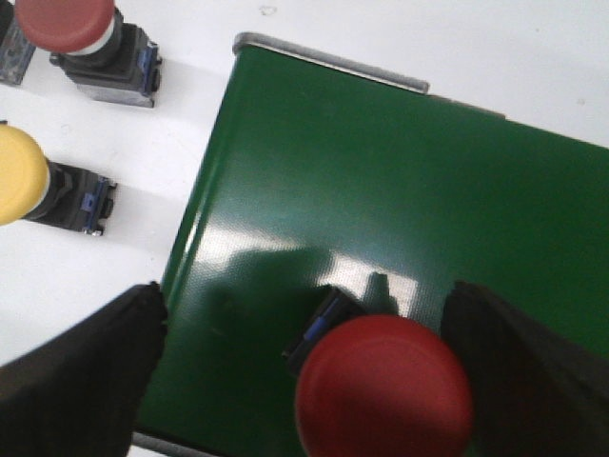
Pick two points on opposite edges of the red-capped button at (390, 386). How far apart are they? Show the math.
True span ≈ 3.7 cm
Edges: (298, 386), (468, 386)
Span in the image = 468 − 298 = 170 px
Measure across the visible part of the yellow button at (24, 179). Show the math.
True span ≈ 3.0 cm
Edges: (24, 132), (24, 215)
Span in the image = 215 − 132 = 83 px
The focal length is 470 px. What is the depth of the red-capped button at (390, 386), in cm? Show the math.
Depth = focal length × true span / span in the image = 470 × 3.7 / 170 = 10.2 cm
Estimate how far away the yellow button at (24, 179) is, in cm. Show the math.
Depth = focal length × true span / span in the image = 470 × 3.0 / 83 = 17.0 cm
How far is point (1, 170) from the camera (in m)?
0.17
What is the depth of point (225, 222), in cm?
18.8
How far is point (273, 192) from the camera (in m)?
0.19
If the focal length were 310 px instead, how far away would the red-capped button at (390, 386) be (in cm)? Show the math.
Depth = focal length × true span / span in the image = 310 × 3.7 / 170 = 6.7 cm
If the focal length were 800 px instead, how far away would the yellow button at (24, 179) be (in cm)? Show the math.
Depth = focal length × true span / span in the image = 800 × 3.0 / 83 = 28.9 cm
